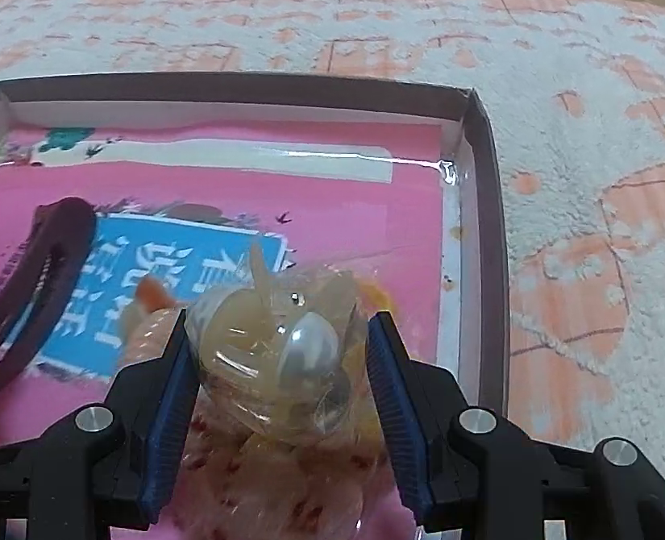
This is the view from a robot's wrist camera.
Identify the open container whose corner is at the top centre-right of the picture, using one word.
Box

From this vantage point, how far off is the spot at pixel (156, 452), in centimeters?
7.3 cm

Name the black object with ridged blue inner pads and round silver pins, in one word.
Gripper

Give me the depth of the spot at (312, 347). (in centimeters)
9.6 cm

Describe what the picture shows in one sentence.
A black two-fingered gripper is closing around a shiny, clear-wrapped item in a shallow dark-rimmed box with a pink and blue printed base, set on a white and orange patterned cloth.

